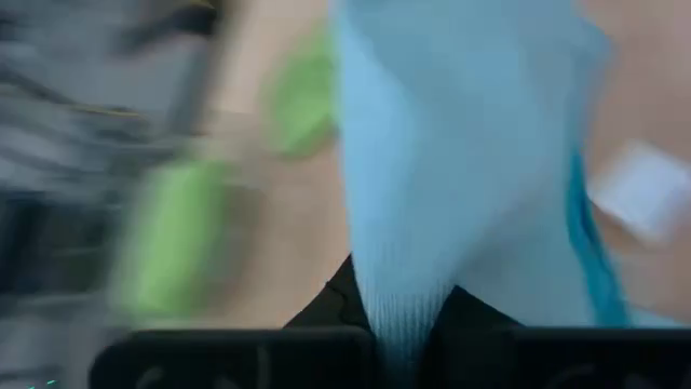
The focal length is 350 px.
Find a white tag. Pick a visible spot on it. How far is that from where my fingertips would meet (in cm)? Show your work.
Where the fingertips would meet: pixel (380, 258), depth ≈ 11.0 cm
White tag: pixel (639, 192), depth ≈ 20.5 cm
Ahead = object depth - fingertip depth = 20.5 - 11.0 = 9.5 cm
Right of the fingertips ≈ 16.3 cm
Down from the fingertips ≈ -2.2 cm
Total distance = sqrt(ahead^2 + right^2 + down^2) = sqrt(9.5^2 + 16.3^2 + (-2.2)^2) = 19.0 cm
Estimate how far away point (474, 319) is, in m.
0.06
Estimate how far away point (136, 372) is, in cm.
3.6
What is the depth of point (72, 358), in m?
2.07
